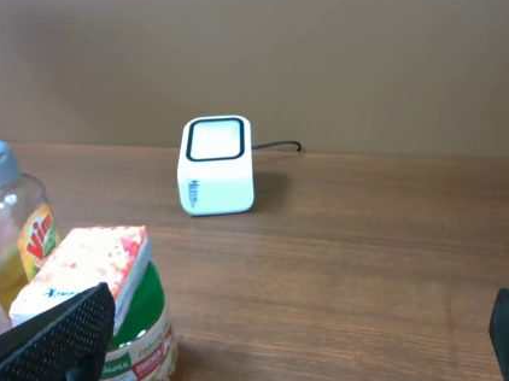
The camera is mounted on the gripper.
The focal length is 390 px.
[request] tool tip to the green lid, in tool frame
Roughly is fine. Reply in plain English.
[reply] About 0.10 metres left, 0.11 metres down and 0.11 metres forward.
[request] Where is the green-lidded jar located at (141,356) left-right relative to the gripper fingers, and how far? Roughly is fine. Reply in plain English.
[reply] Just about 0.10 metres left.
[request] To get the green-lidded jar located at (141,356) straight ahead of the gripper, up or down in its camera view? Reply in plain English.
[reply] Move the hand down.
